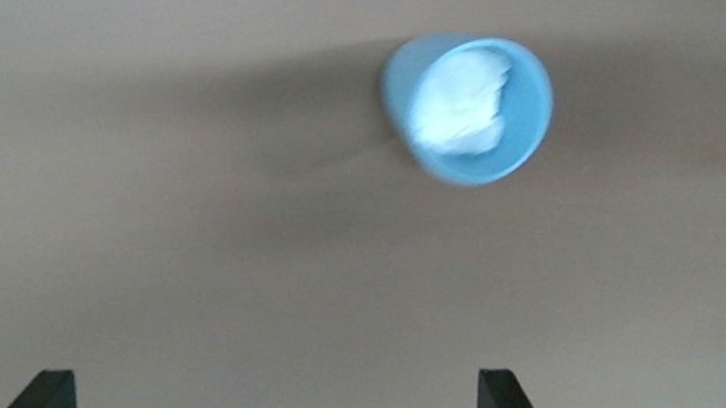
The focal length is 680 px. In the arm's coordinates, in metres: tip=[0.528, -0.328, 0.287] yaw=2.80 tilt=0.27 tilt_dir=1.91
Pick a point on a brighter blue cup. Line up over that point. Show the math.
Brighter blue cup: at (524, 97)
Spot straight below the gripper: (227, 94)
Gap right in the picture: about 0.174 m
Gap up in the picture: about 0.003 m
Picture right, in the arm's axes = (cos(yaw), sin(yaw)) = (cos(2.80), sin(2.80)) = (-0.942, 0.335)
Picture up, in the arm's axes = (-sin(yaw), cos(yaw)) = (-0.335, -0.942)
Move = gap right * picture right + gap up * picture up = 0.174 * (-0.942, 0.335) + 0.003 * (-0.335, -0.942) = (-0.165, 0.055) m
Target = tip + move = (0.528, -0.328) + (-0.165, 0.055) = (0.363, -0.273) m
Distance to move = sqrt((-0.165)^2 + 0.055^2) = 0.174 m
Lined up before moving (within 0.02 m)? 0.174 >= 0.02, so no
